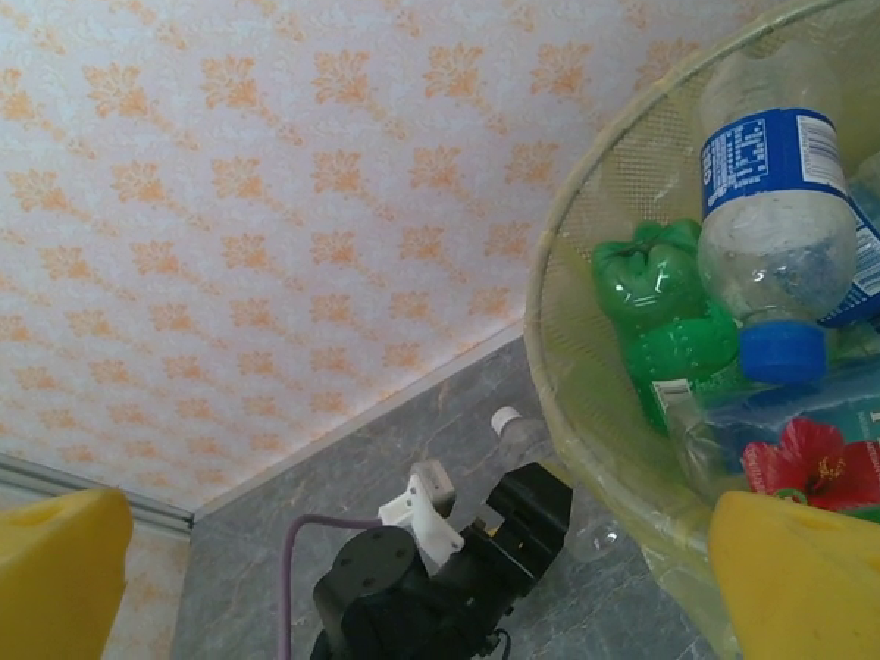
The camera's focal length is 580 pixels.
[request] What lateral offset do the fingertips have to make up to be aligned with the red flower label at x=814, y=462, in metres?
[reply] Just about 0.156 metres to the right.
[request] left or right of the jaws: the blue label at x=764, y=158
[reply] Right, no doubt.
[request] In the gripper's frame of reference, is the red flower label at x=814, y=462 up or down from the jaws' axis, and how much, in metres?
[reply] You'd move 0.084 metres down.
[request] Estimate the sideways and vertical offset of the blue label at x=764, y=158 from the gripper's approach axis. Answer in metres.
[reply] The gripper should go 0.147 metres to the right and 0.021 metres up.
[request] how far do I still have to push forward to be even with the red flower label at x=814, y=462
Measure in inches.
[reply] 4.2 inches forward.
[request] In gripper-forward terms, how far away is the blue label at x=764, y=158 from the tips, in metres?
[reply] Approx. 0.178 metres.
